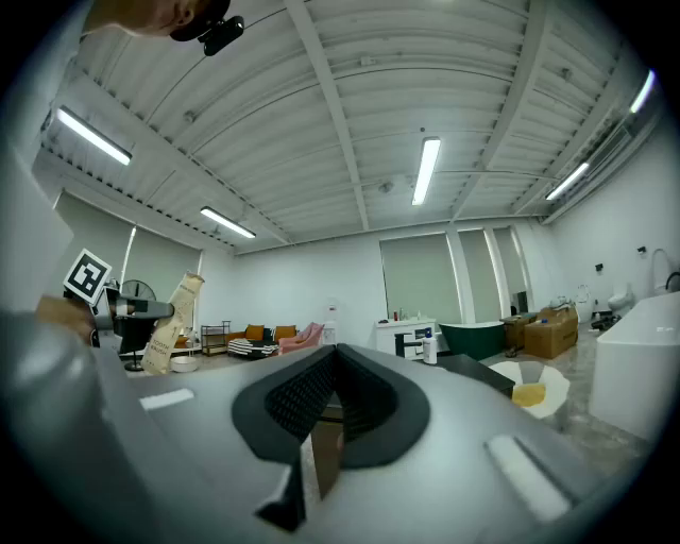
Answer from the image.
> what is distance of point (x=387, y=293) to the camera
Around 120.7 inches.
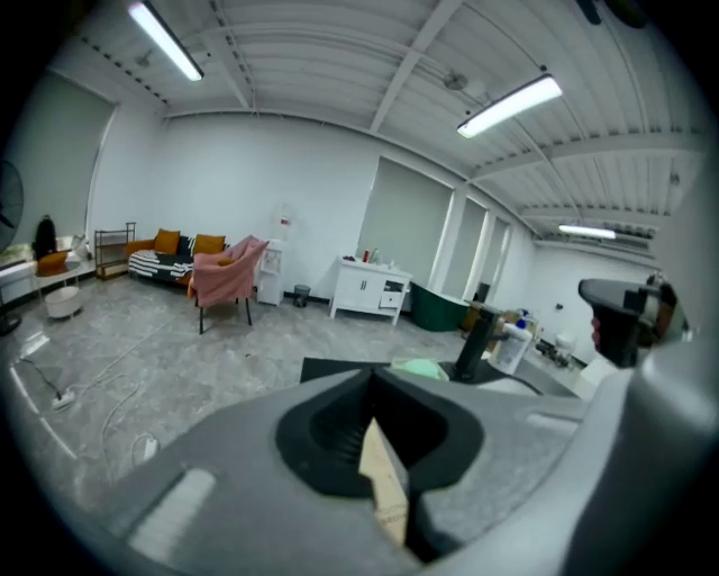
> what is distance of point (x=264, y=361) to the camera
Around 42.7 inches.
